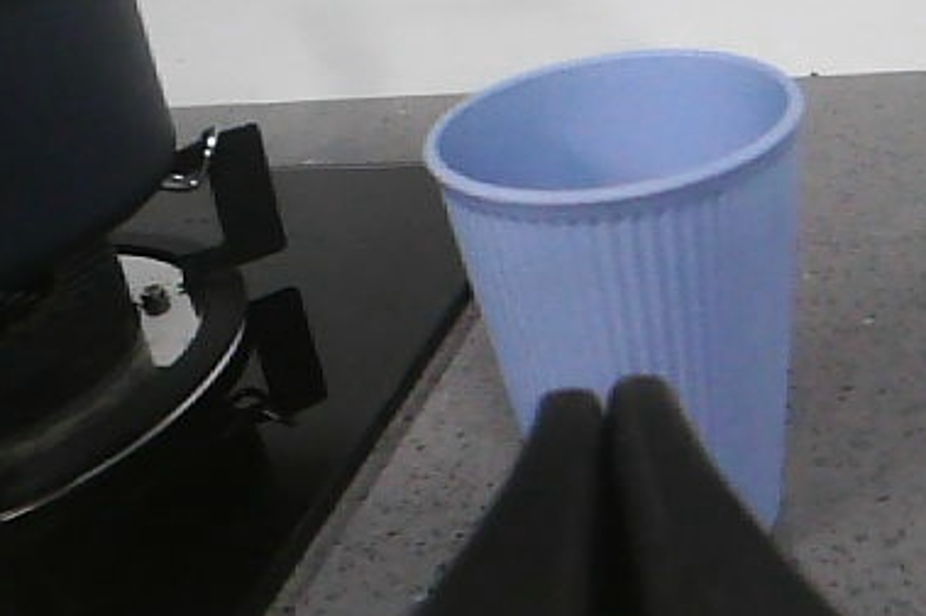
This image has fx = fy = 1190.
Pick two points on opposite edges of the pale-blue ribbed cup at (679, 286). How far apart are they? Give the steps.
Actual size ≈ 6.9 cm
Endpoints: (473, 279), (795, 290)
Apparent size = √((795 - 473)² + (290 - 279)²) = 322 px
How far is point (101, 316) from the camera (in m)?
0.37
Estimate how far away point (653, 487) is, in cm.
9.0
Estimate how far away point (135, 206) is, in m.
0.35
